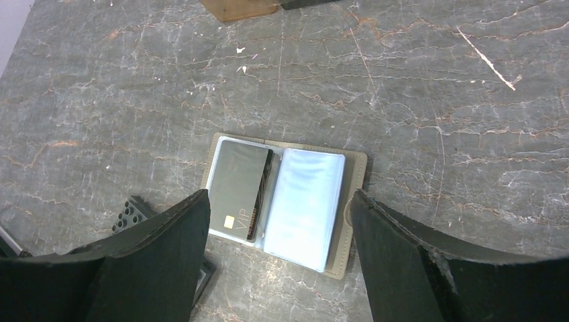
How far should I advance the hand so its fingertips are level with the olive-taupe card holder at (x=356, y=157)? A rough figure will do.
roughly 79 mm
Is the arm lined up on the olive-taupe card holder at (x=356, y=157), give or take 50 mm? (Y/N)
N
